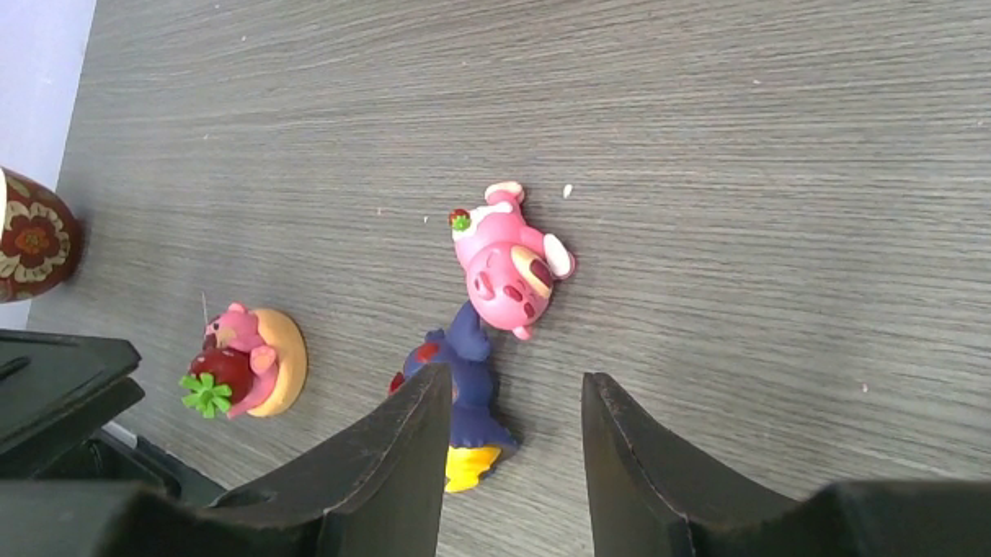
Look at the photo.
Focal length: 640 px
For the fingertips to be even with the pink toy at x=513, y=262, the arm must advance 3 inches.
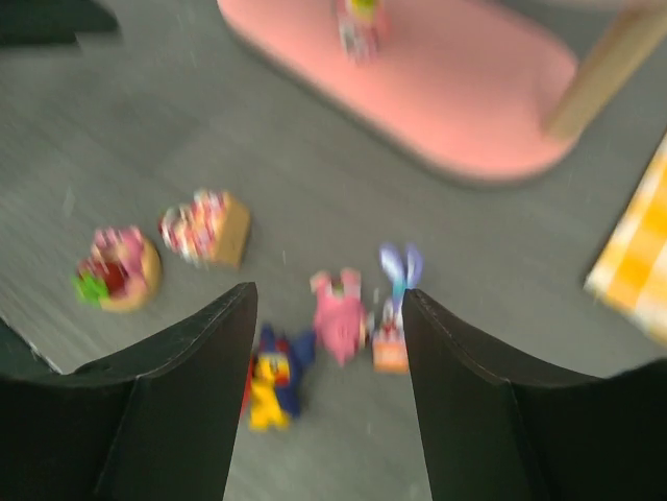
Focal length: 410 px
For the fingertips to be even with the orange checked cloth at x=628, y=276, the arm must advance 4 inches.
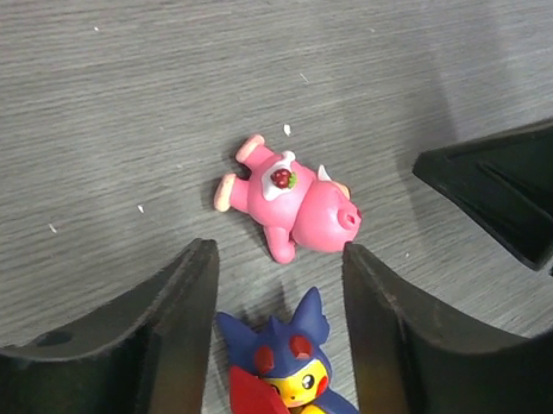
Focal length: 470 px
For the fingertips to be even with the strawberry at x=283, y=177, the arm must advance 2 inches.
